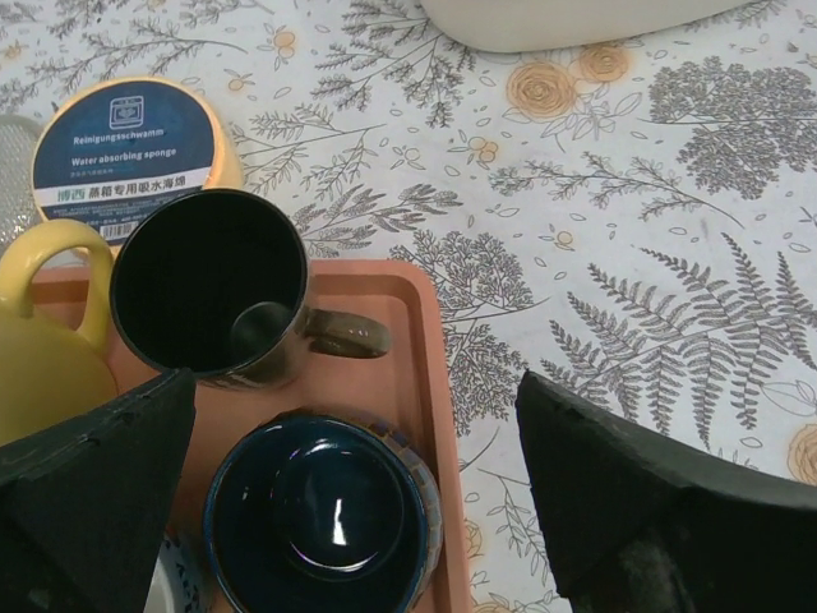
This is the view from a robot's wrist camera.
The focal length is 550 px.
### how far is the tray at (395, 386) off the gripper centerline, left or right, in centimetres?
1.9 centimetres right

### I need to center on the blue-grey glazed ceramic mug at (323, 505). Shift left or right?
left

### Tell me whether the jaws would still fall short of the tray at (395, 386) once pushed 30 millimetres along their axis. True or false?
true

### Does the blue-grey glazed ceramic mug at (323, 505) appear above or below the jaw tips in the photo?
below

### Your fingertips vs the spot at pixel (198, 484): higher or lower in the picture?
higher

